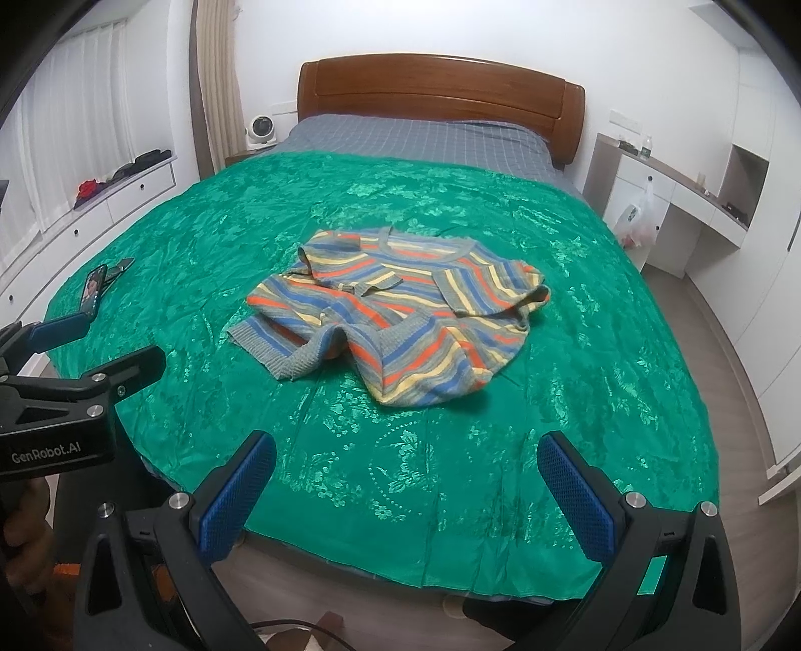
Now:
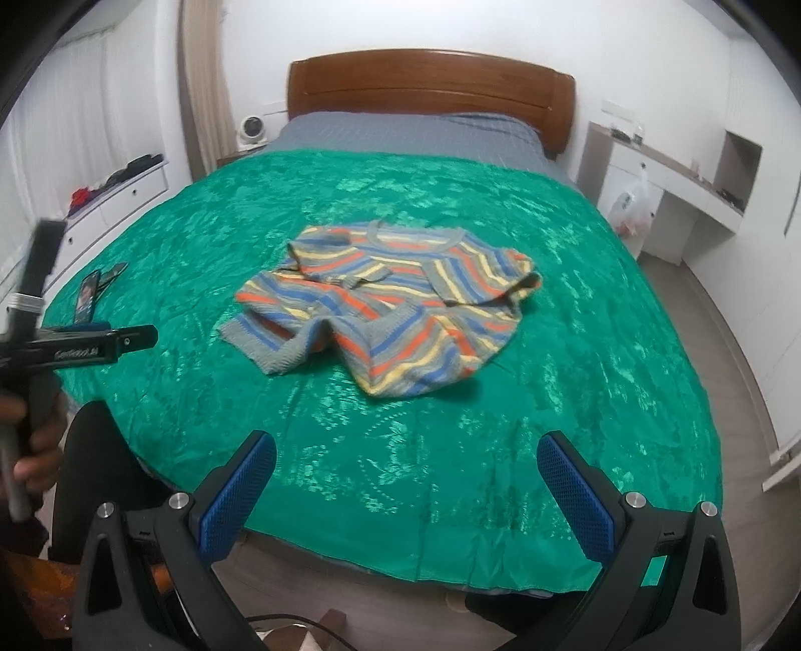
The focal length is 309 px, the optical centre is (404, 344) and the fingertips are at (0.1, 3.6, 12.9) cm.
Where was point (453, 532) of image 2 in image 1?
[458, 540]
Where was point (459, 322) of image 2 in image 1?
[469, 334]
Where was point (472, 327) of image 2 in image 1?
[482, 339]
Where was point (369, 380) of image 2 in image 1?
[381, 389]
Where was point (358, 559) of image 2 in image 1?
[364, 564]
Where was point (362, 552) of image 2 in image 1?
[368, 557]
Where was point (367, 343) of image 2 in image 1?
[379, 352]
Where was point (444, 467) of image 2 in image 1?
[452, 477]
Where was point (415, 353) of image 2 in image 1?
[426, 363]
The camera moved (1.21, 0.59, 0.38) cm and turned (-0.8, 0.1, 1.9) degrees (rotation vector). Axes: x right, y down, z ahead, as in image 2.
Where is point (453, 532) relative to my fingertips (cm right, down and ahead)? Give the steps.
In image 1: (458, 540)
Lens distortion: too large to triangulate
Depth ≈ 24.0 cm
Right of the camera ≈ 4.4 cm
Down from the camera ≈ 17.0 cm
From the fingertips = (right, down, depth) − fingertips = (4.4, 17.0, 24.0) − (0.1, 3.6, 12.9) = (4.3, 13.4, 11.1) cm
Between the fingers? no
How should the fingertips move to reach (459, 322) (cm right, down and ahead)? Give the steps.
In image 1: (469, 334)
Lens distortion: small
With the camera's turn undone = (469, 334) rotated by (0.8, -0.1, -1.9) degrees = (468, 328)
Shift in x = 468 − 459 = 9 px, too small to triangulate
Depth ≈ 36.9 cm
Right of the camera = (x − centre x) × depth ÷ focal length = (459 − 404) × 36.9 ÷ 309 = 6.6 cm
Down from the camera = (y − centre y) × depth ÷ focal length = (322 − 344) × 36.9 ÷ 309 = -2.6 cm
From the fingertips = (right, down, depth) − fingertips = (6.6, -2.6, 36.9) − (0.1, 3.6, 12.9) = (6.5, -6.2, 24.0) cm
Between the fingers? no
